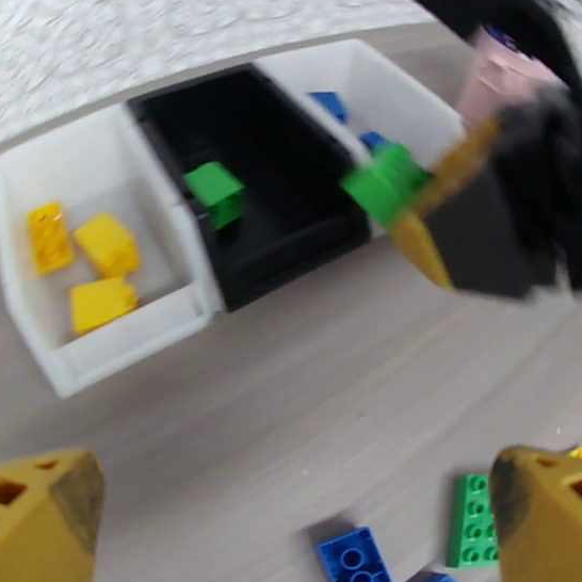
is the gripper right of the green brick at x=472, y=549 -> no
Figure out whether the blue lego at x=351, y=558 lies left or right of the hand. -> Right, judging by the image.
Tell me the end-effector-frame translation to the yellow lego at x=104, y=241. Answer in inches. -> Move 5.1 inches left, 1.4 inches down and 8.4 inches forward.
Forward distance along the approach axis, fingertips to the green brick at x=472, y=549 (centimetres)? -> Estimated 4.7 centimetres.
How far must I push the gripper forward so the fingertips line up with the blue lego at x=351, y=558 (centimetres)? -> Looks like 5.2 centimetres.
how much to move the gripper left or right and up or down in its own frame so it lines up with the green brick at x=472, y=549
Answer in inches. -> The in-plane displacement from the gripper axis to the green brick at x=472, y=549 amounts to 4.3 inches right and 6.4 inches down.
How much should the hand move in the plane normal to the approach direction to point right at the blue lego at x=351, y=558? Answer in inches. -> Aligning the claw with the blue lego at x=351, y=558 in the tool frame takes 1.3 inches right and 6.3 inches down.
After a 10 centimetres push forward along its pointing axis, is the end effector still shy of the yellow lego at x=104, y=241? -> yes
